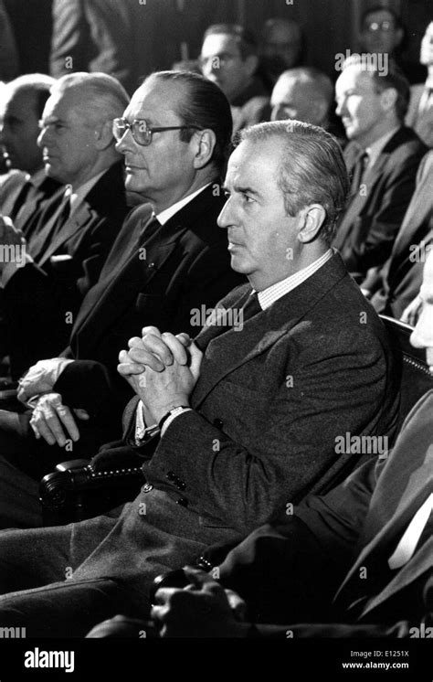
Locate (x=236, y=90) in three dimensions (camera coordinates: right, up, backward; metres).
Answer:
(0.12, 1.53, -6.30)

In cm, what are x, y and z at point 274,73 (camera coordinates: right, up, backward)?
(37, 168, -650)

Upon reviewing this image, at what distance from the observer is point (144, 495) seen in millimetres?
2418

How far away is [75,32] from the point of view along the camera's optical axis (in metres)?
5.96

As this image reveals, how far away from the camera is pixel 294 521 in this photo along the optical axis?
84.0 inches

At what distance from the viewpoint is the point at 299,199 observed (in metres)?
2.30

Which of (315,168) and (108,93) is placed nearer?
(315,168)

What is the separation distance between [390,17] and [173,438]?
13.7 feet

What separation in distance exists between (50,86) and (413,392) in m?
2.54

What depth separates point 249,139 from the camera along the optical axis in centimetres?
234

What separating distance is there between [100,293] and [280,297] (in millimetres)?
902

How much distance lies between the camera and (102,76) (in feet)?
12.2

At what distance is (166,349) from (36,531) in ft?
1.93

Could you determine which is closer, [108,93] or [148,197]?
[148,197]

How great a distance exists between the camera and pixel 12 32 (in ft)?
16.9

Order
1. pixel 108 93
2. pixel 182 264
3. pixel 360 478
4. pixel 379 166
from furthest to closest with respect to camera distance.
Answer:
pixel 379 166, pixel 108 93, pixel 182 264, pixel 360 478

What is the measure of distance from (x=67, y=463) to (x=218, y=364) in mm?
516

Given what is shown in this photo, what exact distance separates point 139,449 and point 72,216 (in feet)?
4.47

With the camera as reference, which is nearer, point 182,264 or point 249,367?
point 249,367

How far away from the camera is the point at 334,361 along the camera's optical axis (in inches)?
86.5

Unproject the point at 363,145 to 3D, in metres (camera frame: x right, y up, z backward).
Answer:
(0.76, 1.00, -5.32)

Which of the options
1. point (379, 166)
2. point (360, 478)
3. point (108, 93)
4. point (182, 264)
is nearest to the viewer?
point (360, 478)

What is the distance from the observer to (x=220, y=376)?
2359mm
